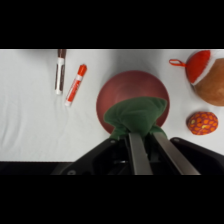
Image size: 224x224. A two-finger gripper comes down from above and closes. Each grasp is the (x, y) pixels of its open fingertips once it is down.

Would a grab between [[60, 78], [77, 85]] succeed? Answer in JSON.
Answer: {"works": false, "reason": "finger_hits_object"}

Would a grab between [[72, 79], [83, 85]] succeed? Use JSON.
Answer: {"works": true}

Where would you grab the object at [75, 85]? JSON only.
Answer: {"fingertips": [[69, 82], [82, 89]]}

